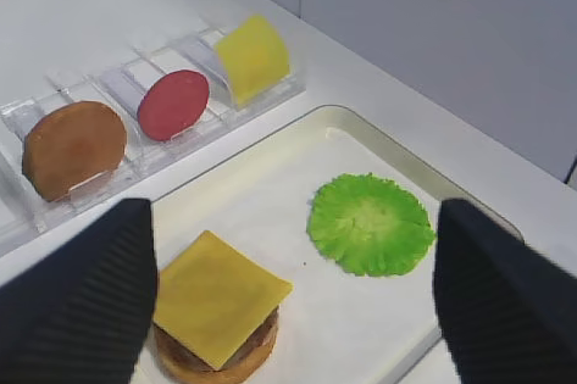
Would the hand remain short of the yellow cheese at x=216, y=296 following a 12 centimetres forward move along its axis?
yes
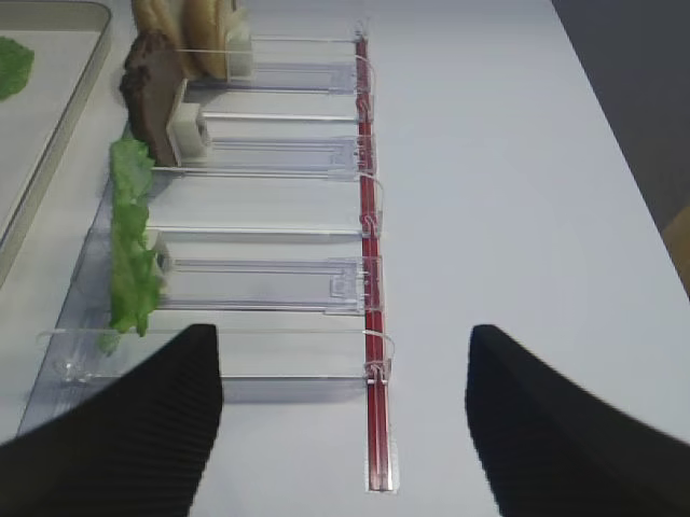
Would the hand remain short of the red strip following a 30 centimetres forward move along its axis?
no
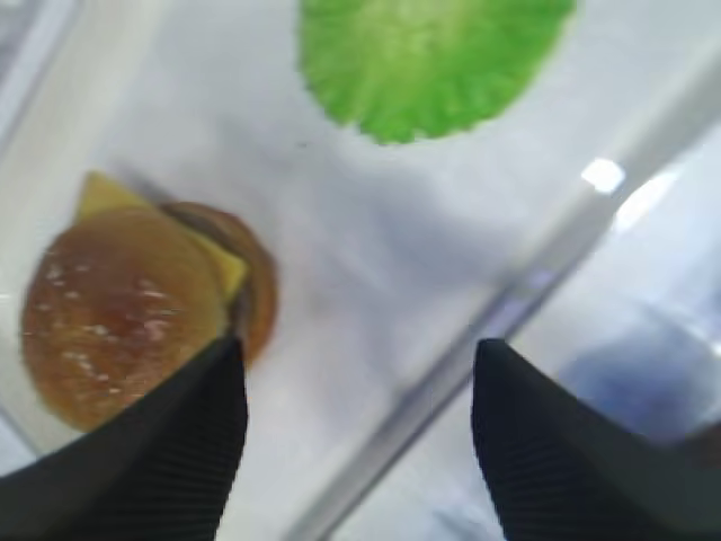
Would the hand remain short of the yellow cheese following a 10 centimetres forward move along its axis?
yes
